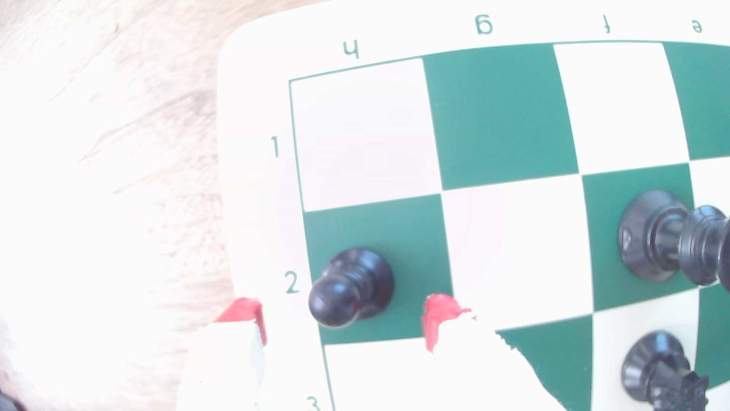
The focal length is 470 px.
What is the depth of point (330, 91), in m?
0.125
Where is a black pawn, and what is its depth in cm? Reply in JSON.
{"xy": [351, 294], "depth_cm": 9.8}
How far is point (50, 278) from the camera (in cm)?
14.7
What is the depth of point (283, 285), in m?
0.127
